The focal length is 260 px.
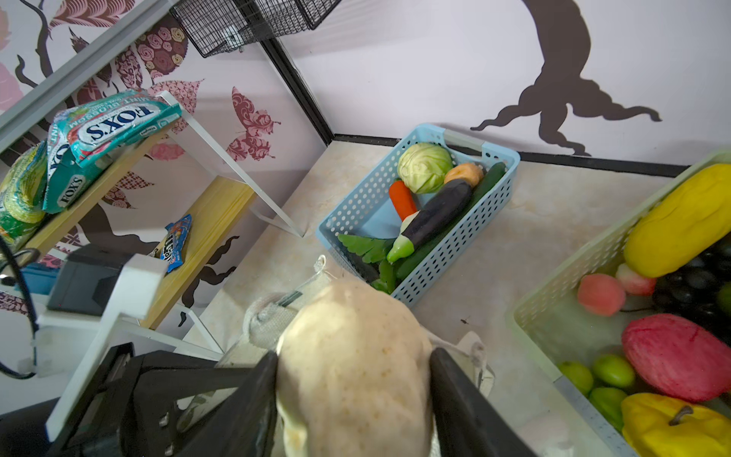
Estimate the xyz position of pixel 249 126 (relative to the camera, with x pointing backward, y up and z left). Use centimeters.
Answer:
(-67.4, 22.1, 27.6)

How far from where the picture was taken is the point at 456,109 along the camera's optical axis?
51.6cm

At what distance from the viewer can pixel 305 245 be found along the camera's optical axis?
1.938 feet

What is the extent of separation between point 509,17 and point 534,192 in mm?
244

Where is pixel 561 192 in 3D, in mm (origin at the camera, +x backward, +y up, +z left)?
(-398, 35, -322)

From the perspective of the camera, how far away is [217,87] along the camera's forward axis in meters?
0.603

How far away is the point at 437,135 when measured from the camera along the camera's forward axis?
1.579 ft

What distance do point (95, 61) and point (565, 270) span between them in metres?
0.761

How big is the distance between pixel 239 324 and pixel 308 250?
207 millimetres

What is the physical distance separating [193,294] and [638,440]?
802 mm

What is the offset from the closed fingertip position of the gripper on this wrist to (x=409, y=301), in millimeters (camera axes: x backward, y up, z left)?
(-290, -69, -84)

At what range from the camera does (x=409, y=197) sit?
1.599 ft

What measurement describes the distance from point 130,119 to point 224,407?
16.36 inches

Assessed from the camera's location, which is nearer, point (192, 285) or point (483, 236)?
point (483, 236)

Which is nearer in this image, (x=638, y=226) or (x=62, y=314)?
(x=62, y=314)

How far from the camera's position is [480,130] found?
1.691 ft

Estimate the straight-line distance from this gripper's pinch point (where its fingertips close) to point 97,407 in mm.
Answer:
164

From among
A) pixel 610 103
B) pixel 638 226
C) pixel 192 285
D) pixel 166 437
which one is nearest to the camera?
pixel 166 437

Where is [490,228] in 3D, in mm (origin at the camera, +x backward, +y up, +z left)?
(-417, -18, -221)

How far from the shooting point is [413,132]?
1.665 feet

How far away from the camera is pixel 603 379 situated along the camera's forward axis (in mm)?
257

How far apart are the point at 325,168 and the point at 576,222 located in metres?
0.557

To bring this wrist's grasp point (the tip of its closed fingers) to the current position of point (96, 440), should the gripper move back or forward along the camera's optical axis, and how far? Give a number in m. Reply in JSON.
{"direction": "forward", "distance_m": 0.038}

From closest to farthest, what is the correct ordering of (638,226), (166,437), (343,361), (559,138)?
(343,361) → (166,437) → (638,226) → (559,138)

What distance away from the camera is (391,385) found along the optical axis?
7.2cm

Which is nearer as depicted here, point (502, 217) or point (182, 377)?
point (182, 377)

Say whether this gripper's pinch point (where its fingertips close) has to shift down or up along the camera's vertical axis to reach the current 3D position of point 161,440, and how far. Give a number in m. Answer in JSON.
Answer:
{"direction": "down", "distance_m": 0.087}
